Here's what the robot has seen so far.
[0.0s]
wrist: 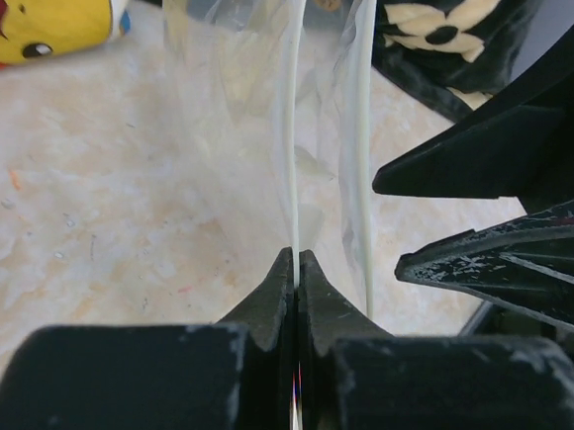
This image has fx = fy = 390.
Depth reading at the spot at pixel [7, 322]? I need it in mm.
Maybe 249 millimeters.

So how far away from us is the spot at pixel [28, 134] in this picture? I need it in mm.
Roughly 279 millimeters.

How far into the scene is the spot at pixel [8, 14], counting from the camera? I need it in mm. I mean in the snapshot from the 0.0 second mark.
About 243 millimeters from the camera.

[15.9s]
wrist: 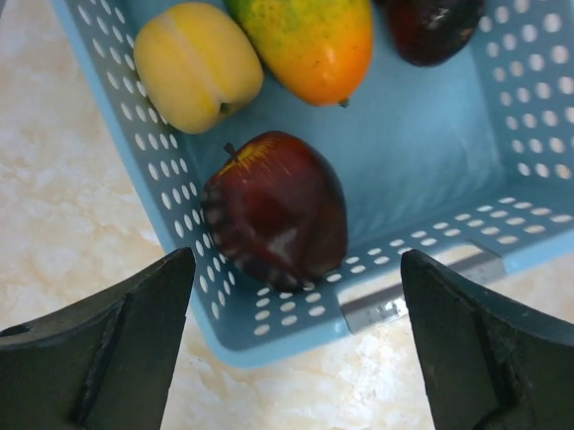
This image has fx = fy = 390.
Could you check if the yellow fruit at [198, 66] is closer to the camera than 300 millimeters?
Yes.

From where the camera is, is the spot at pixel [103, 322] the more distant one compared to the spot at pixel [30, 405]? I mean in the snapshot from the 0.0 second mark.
Yes.

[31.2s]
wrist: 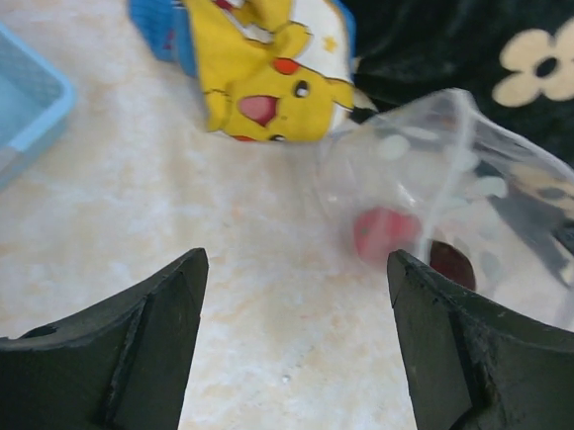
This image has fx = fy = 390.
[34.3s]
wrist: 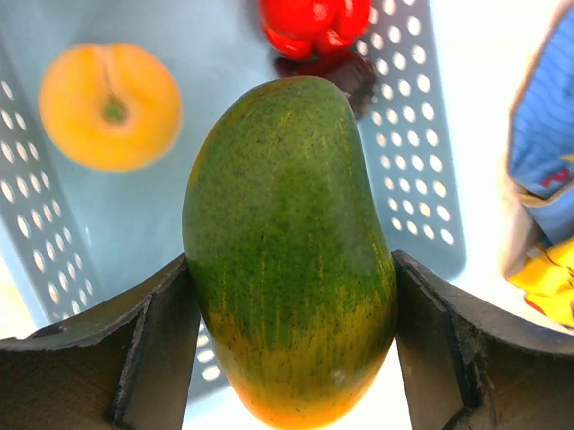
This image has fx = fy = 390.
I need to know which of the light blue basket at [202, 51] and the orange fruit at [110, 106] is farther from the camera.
Looks like the light blue basket.

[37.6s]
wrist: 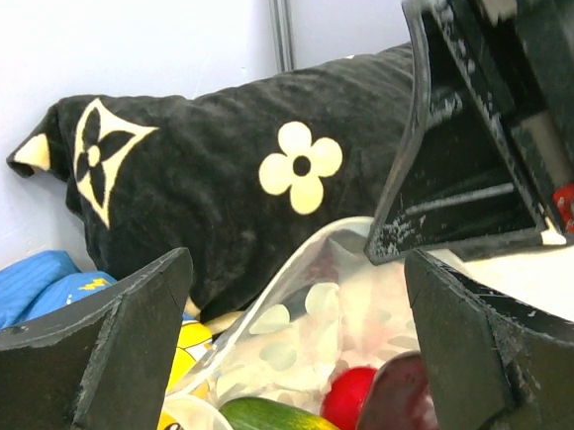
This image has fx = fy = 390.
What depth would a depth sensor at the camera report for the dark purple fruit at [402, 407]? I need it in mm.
The dark purple fruit at [402, 407] sits about 244 millimeters away.

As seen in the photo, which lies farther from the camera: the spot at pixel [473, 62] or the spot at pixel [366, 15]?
The more distant is the spot at pixel [366, 15].

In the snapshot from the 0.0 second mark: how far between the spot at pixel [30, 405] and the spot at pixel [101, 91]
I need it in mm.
roughly 331 millimeters

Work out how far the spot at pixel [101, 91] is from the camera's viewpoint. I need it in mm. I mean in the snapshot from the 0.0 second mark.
The depth is 312 millimeters.

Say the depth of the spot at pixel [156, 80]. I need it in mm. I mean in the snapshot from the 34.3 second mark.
About 184 millimeters.

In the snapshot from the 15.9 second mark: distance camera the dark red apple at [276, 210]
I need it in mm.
181 millimeters.

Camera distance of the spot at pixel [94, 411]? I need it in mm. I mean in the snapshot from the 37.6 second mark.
Looks like 82 millimeters.

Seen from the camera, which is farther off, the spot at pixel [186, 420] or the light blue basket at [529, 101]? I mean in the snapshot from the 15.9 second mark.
It's the spot at pixel [186, 420].

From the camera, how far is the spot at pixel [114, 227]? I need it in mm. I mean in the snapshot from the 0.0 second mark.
The camera is 293 millimeters from the spot at pixel [114, 227].

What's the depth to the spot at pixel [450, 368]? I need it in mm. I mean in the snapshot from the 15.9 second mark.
102 millimeters.

